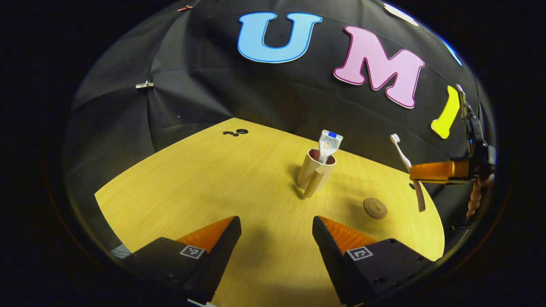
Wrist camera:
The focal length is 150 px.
How far does the camera sit from the yellow wooden table located at (225, 188) (centimetres)? It's about 32.2 cm away.
Could you estimate how far the coaster located at (375, 208) is from the camera (centimetres)? Estimated at 31.2 cm.
How far back is the toothpaste tube located at (328, 145) relative to point (323, 224), as seen by the camera (centimetres)? The toothpaste tube located at (328, 145) sits 17.2 cm further back.
i need the depth for point (226, 161)
(in centimetres) Approximately 41.0 cm.
Now determine: the beige cup located at (314, 172) or point (380, 168), which is farther from the camera? Point (380, 168), I'd say.
